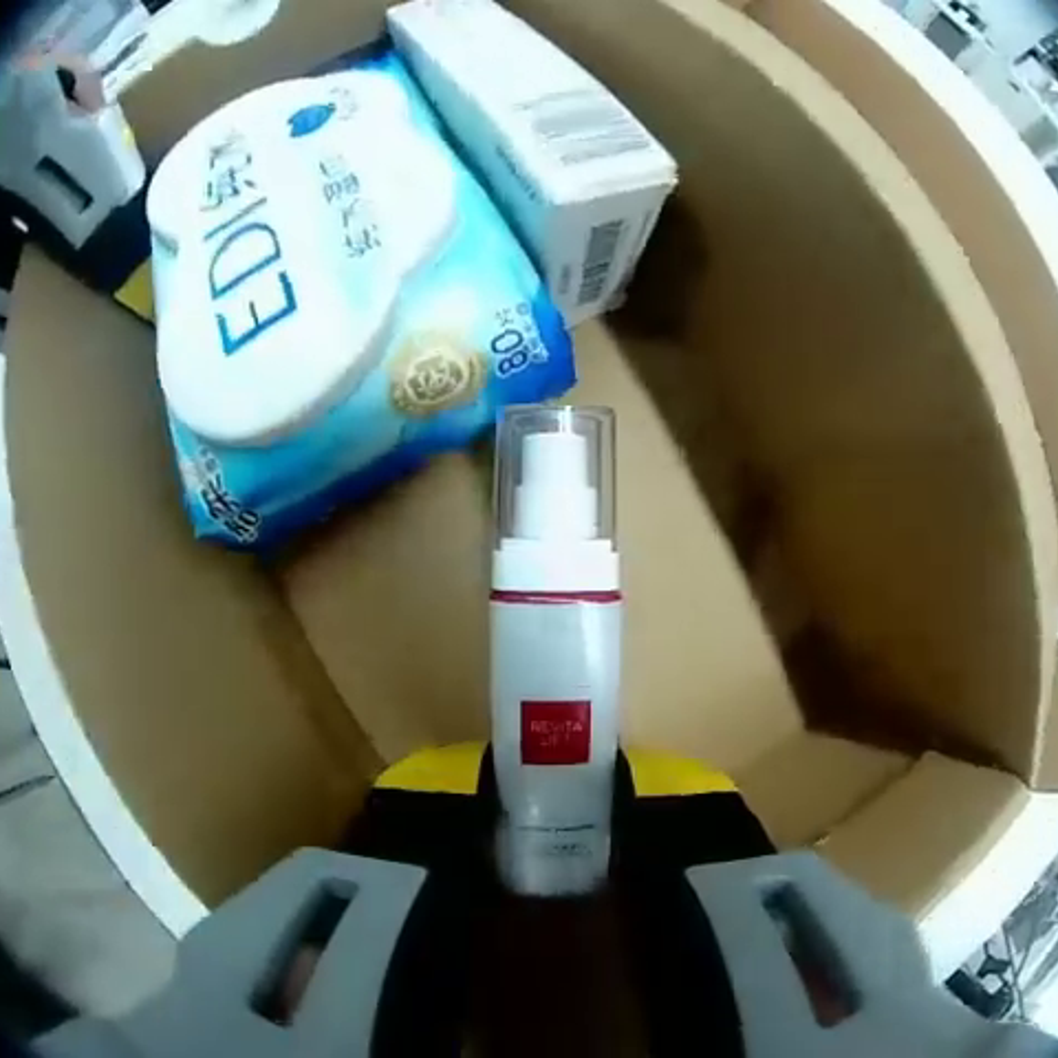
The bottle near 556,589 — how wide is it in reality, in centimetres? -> That'd be about 2.6 centimetres.
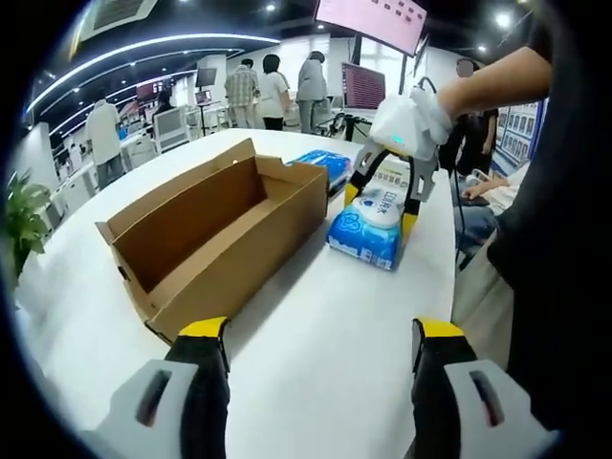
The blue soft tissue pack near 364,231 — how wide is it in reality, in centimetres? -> That'd be about 8.4 centimetres.
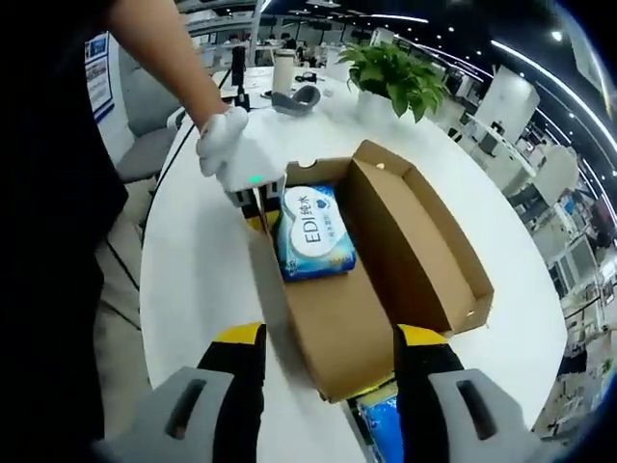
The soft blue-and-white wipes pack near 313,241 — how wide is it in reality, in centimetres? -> That'd be about 8.9 centimetres.
